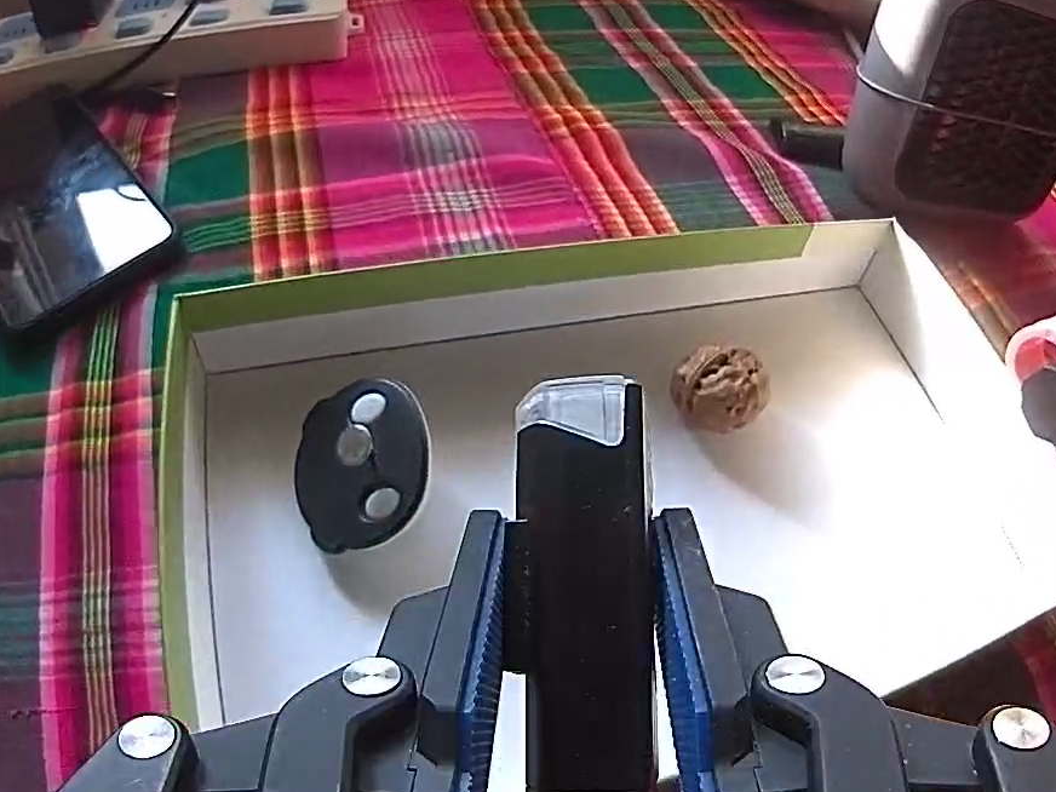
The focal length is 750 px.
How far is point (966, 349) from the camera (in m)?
0.22
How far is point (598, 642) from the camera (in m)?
0.10
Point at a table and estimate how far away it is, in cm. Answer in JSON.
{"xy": [386, 162], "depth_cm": 28.5}
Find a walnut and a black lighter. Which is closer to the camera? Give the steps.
Walnut: at (719, 383), depth: about 20.7 cm
Black lighter: at (586, 586), depth: about 10.0 cm
Compare the depths: 10.0 < 20.7
Closer: black lighter
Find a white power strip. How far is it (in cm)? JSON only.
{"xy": [144, 35], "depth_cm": 29.5}
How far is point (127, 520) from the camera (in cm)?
17.6
